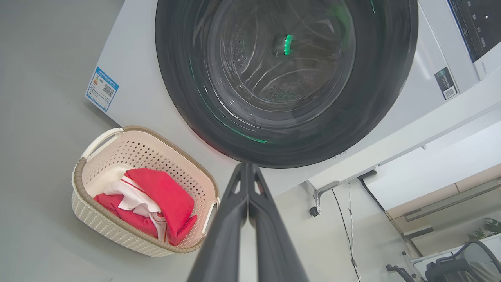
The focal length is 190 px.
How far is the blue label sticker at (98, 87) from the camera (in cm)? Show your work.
Physical span ~ 6.1 cm
Endpoints: (90, 83), (114, 95)
Span in pixels = sqrt((114 - 90)**2 + (95 - 83)**2) = 27 px
Depth = focal length * physical span / span in pixels = 190 * 6.1 / 27 = 42.9 cm
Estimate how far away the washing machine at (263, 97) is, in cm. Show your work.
Physical span ~ 75.0 cm
Endpoints: (86, 97), (455, 97)
Span in pixels = 455 - 86 = 369 px
Depth = focal length * physical span / span in pixels = 190 * 75.0 / 369 = 38.6 cm
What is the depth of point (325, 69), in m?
0.340
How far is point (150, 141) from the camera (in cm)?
40.9
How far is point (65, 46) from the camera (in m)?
0.466
